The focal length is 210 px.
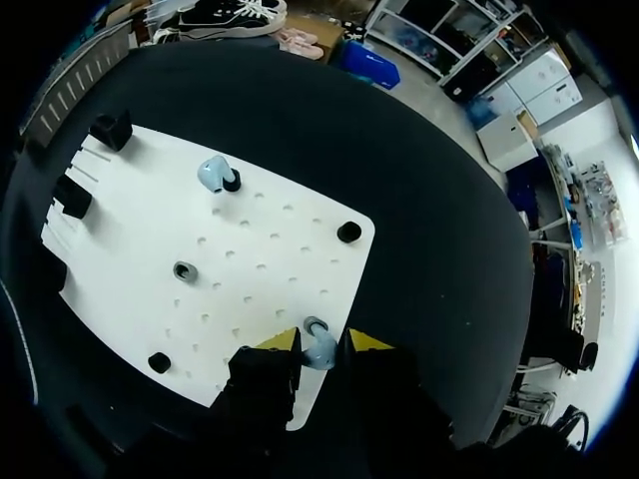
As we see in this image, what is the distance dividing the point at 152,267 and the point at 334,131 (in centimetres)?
17.2

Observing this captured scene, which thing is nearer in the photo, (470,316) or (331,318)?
(331,318)

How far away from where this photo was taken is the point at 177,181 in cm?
10.9

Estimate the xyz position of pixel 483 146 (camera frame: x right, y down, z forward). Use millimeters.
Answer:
(1784, -1168, 1631)

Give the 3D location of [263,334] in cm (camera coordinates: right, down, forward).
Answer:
(-3.5, 4.8, 11.1)

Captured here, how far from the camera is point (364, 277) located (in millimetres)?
143

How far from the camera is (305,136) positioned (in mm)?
150

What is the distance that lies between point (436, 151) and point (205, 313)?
0.881ft

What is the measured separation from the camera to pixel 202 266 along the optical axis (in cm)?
10.7

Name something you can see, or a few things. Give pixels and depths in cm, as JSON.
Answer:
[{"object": "earbud", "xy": [319, 352], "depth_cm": 8.1}]

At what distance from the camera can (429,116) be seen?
145.1 cm

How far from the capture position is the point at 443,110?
1.59 metres

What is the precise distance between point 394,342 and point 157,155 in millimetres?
227

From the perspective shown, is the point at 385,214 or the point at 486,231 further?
the point at 486,231

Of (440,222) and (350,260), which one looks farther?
(440,222)

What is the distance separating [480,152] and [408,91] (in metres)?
1.03

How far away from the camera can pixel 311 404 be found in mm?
111

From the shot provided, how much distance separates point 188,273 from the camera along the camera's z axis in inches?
3.93
